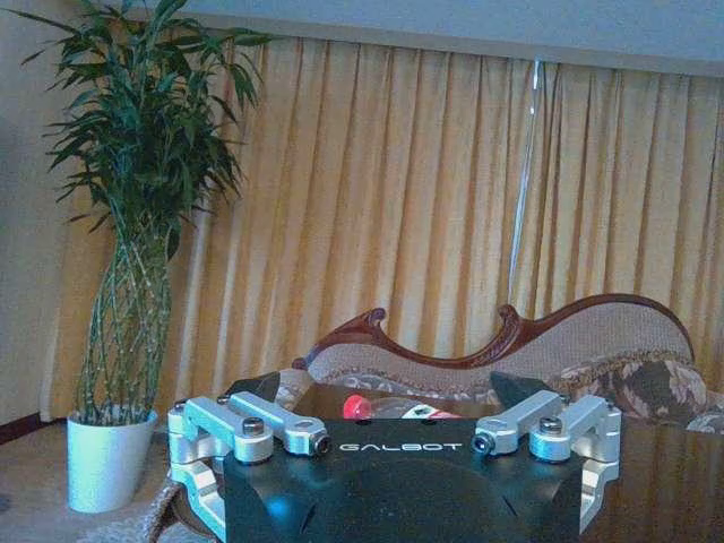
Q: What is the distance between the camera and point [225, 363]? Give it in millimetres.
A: 2436 millimetres
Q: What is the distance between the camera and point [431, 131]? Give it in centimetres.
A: 247 centimetres
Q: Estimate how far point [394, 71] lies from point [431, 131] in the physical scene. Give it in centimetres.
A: 40 centimetres
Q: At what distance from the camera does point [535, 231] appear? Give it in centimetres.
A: 244 centimetres
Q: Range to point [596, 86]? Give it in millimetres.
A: 2493 millimetres
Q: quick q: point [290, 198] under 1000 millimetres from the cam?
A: no
